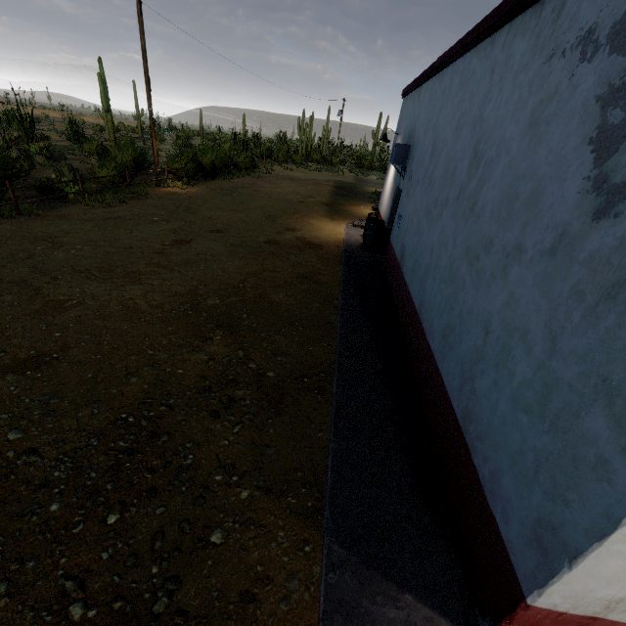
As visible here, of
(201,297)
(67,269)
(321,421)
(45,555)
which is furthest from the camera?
(67,269)

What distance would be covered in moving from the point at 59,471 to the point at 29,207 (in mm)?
11194

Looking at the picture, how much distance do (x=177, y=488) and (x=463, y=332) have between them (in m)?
3.60

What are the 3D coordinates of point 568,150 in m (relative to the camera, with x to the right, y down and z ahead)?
(2.01, -1.28, 2.46)

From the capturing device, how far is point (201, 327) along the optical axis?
18.8ft

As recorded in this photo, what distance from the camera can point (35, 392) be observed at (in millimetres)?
4020

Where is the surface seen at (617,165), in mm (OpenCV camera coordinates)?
(1938, -936, 1991)

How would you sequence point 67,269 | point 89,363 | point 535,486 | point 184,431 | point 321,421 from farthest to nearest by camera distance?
point 67,269 → point 89,363 → point 321,421 → point 184,431 → point 535,486

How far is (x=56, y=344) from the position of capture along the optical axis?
484 cm

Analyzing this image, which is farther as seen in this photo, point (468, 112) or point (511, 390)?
point (468, 112)

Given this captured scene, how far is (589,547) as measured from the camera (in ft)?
5.77

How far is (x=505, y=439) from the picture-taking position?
2637 millimetres

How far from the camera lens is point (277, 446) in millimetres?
3834

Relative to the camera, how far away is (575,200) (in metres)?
2.30

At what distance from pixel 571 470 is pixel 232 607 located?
2.72 m

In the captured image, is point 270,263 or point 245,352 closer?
point 245,352

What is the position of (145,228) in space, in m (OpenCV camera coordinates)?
(-5.40, -2.72, 10.08)

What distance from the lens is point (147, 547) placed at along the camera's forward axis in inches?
109

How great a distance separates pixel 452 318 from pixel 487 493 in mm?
2048

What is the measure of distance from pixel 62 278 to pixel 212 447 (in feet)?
18.4

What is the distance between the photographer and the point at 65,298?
601 cm

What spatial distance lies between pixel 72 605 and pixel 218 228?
33.1ft

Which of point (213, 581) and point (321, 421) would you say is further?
point (321, 421)
